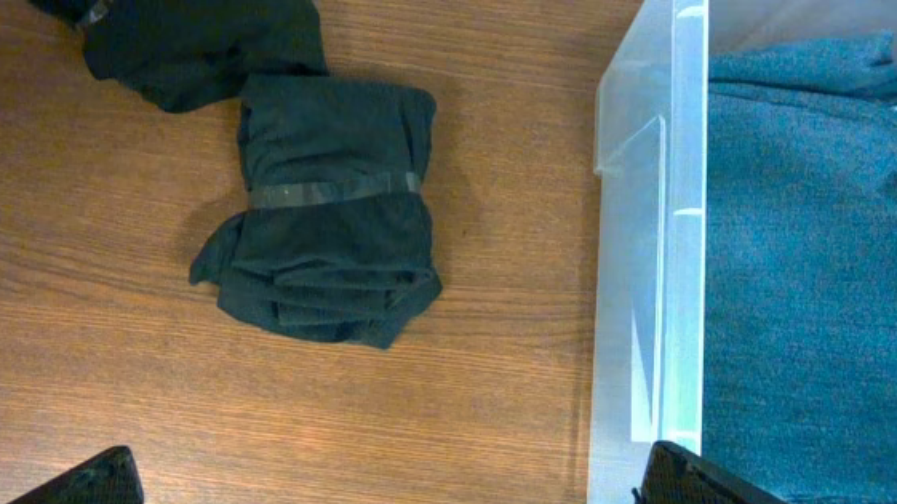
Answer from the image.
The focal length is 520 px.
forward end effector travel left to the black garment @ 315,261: 19 cm
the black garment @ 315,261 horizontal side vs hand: left
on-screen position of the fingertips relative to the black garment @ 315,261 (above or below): below
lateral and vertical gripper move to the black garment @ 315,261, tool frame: left 4 cm / down 4 cm
